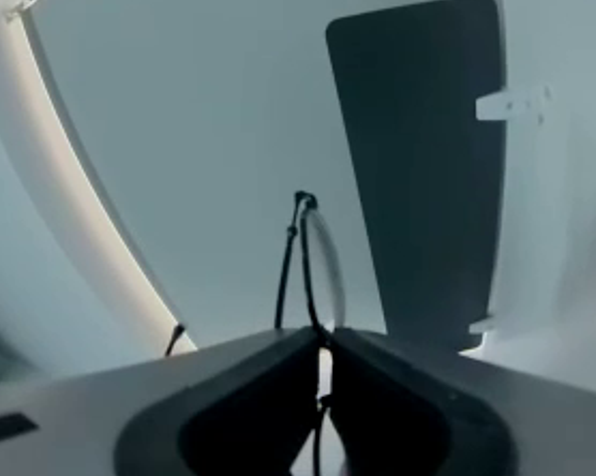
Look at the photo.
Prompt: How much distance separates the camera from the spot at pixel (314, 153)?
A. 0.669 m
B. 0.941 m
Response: A. 0.669 m

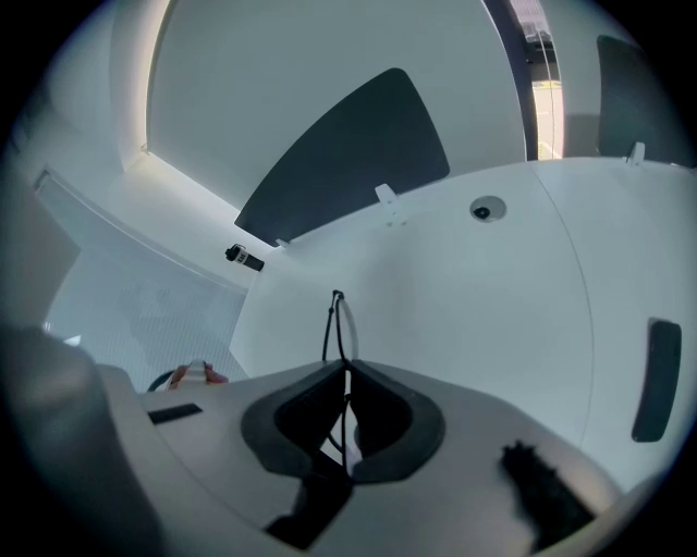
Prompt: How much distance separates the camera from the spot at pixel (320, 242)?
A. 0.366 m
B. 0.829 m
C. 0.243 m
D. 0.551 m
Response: D. 0.551 m

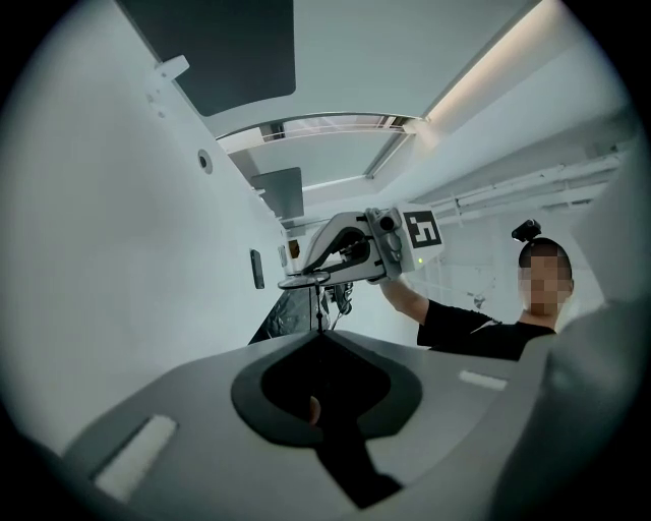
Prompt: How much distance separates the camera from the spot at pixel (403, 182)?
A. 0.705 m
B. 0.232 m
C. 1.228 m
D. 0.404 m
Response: C. 1.228 m

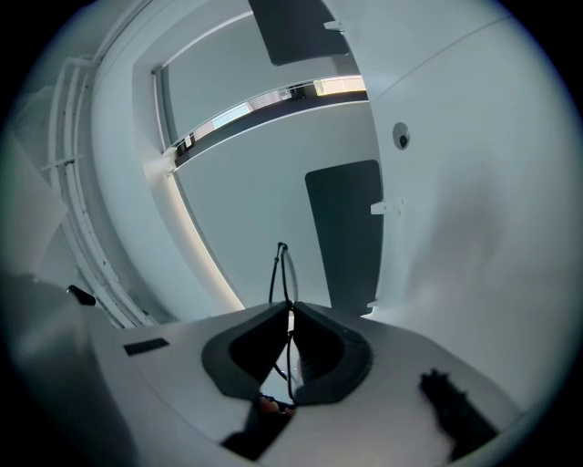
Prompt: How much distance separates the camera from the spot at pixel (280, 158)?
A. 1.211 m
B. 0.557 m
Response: B. 0.557 m

